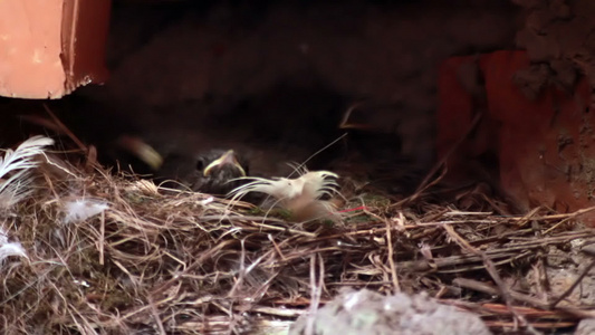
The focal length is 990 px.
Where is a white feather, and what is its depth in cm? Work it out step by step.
Position in the image: (296, 193)
Opposite edges: (232, 190), (335, 192)
Span in pixels = √((335 − 232)² + (192 − 190)²) = 103 px
True span ≈ 3.2 cm
Depth = focal length × true span / span in pixels = 990 × 3.2 / 103 = 30.8 cm
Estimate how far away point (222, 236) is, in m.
0.277
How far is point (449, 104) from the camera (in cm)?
35.1
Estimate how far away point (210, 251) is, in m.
0.272
